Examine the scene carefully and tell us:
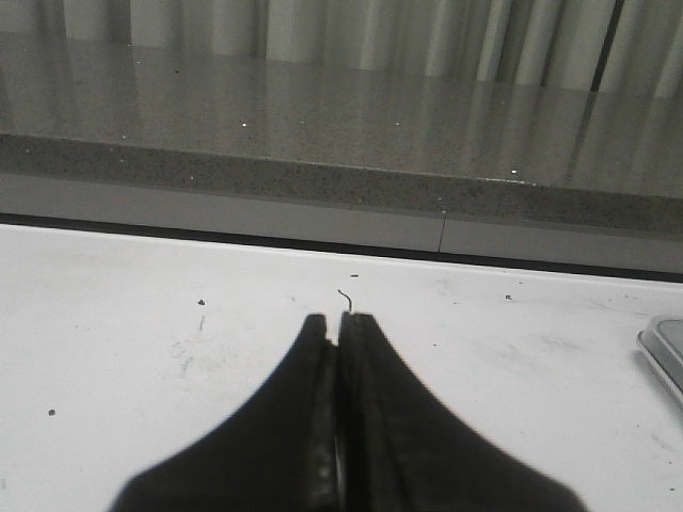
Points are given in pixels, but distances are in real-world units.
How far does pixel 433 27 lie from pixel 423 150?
579 mm

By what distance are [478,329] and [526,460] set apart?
0.423 feet

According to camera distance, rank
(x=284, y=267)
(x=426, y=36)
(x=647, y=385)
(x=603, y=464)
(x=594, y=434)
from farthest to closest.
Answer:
(x=426, y=36) → (x=284, y=267) → (x=647, y=385) → (x=594, y=434) → (x=603, y=464)

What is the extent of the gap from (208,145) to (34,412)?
28.8 cm

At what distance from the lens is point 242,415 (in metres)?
0.077

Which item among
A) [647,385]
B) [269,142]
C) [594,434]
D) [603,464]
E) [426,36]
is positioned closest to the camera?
[603,464]

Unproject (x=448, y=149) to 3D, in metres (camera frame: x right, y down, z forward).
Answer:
(0.120, -0.093, 0.594)

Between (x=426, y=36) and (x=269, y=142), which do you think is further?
(x=426, y=36)

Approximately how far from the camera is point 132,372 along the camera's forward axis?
36.0 centimetres

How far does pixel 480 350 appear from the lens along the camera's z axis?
0.417 meters

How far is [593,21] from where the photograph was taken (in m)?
1.042

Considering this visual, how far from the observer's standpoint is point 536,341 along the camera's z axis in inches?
17.08

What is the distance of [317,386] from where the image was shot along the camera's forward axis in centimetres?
8.9

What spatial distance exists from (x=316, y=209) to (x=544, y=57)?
79.2 centimetres

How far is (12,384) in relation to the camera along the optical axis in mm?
341

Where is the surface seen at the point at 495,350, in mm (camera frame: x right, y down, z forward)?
(122, 94, 419)

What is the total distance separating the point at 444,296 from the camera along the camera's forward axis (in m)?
0.489

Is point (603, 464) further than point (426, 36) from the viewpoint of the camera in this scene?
No

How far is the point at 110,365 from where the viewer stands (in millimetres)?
365

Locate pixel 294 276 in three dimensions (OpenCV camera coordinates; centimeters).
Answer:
(-4.6, 4.2, 49.6)

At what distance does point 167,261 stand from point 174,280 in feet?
0.116

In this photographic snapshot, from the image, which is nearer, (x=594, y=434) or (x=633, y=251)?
(x=594, y=434)

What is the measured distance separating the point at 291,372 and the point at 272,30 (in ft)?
3.563
